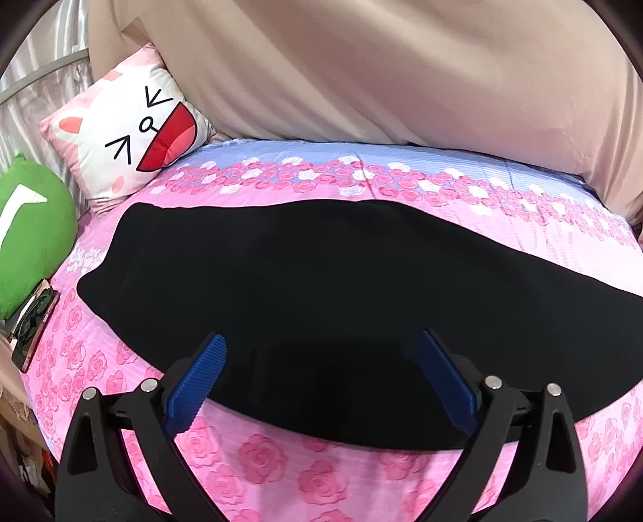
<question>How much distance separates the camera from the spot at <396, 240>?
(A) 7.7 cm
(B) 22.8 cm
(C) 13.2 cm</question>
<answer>B</answer>
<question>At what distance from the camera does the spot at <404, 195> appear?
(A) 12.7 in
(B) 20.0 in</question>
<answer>A</answer>
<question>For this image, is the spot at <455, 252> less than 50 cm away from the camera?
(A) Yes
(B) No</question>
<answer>A</answer>
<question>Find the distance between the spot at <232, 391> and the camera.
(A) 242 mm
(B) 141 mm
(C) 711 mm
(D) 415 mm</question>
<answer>B</answer>
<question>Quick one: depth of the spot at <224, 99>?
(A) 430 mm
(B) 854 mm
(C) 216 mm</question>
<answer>A</answer>
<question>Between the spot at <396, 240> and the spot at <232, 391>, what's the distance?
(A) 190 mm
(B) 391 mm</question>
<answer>A</answer>
